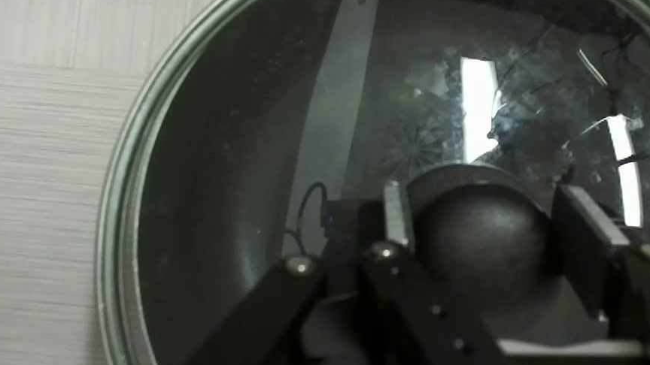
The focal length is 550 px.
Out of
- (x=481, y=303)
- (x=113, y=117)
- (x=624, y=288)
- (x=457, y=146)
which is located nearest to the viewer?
(x=624, y=288)

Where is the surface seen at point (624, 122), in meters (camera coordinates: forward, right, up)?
(0.203, 0.116, 0.023)

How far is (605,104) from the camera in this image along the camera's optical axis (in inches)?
8.00

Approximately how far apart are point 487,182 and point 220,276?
0.11 metres

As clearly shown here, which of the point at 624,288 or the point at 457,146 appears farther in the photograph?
the point at 457,146

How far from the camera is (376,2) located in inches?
8.04

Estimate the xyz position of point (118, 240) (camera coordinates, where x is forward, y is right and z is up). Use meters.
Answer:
(0.197, -0.070, -0.020)

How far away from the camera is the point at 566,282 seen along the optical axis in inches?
6.31

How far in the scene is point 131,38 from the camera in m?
0.33

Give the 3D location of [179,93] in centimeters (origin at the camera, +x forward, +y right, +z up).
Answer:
(19.7, -5.0, 3.1)

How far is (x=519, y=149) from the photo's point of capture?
7.76 inches

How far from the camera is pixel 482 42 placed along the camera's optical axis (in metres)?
0.20

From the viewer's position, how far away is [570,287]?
161mm

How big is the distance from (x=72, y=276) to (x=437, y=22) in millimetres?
248

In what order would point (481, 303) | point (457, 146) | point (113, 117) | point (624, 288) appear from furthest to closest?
point (113, 117), point (457, 146), point (481, 303), point (624, 288)

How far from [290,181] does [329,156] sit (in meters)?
0.02

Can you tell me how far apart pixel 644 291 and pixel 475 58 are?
0.12 meters

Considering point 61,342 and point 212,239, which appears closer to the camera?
point 212,239

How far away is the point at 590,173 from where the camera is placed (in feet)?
0.66

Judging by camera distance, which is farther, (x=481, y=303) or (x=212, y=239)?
(x=212, y=239)

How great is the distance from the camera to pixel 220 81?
0.20 m

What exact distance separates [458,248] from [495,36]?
0.302ft

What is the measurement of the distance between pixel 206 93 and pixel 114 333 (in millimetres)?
88
